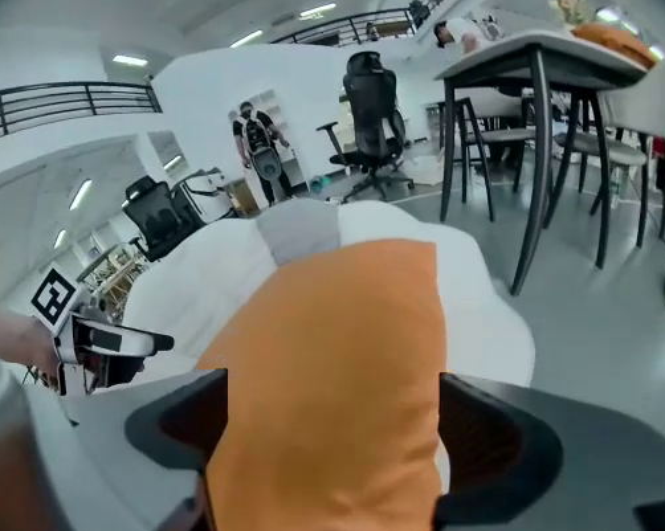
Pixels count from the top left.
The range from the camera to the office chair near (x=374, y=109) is one hundred twenty-three centimetres.
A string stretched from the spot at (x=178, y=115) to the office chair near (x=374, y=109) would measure four hundred nine centimetres.
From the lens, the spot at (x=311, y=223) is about fifty-six centimetres away.
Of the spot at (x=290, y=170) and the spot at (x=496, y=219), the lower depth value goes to the spot at (x=496, y=219).
